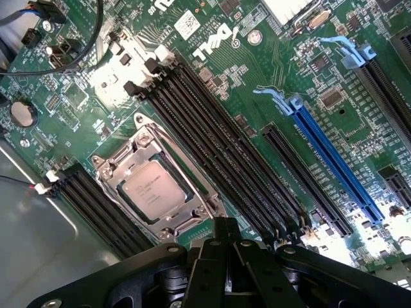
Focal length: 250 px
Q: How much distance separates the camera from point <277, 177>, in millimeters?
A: Somewhere near 172 mm.
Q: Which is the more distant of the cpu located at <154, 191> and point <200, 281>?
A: The cpu located at <154, 191> is further.
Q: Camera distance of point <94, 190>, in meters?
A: Its depth is about 0.215 m.
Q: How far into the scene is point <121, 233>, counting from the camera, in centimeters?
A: The camera is 22.4 cm from point <121, 233>.
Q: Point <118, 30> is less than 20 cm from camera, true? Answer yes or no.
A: Yes.
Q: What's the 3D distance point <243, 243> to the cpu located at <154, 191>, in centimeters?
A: approx 9.8 cm
